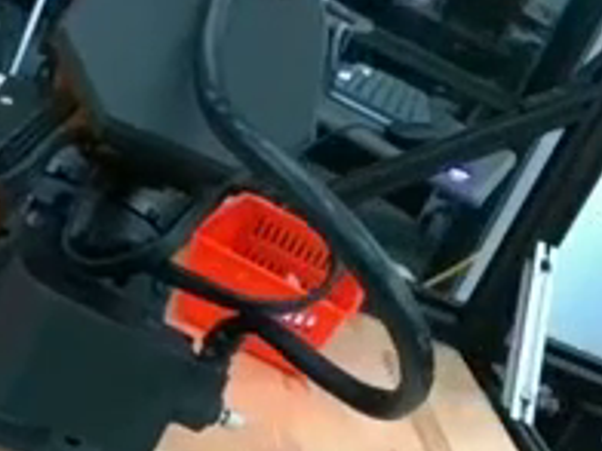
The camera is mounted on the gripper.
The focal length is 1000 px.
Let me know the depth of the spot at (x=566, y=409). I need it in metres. 0.926 m.
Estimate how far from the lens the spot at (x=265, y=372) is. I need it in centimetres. 62.4 cm.
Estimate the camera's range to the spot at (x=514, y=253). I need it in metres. 0.777 m.
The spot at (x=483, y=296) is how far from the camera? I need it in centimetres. 80.8 cm.
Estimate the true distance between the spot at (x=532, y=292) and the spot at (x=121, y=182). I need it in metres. 0.541 m.
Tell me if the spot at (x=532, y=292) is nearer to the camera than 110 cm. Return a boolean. True
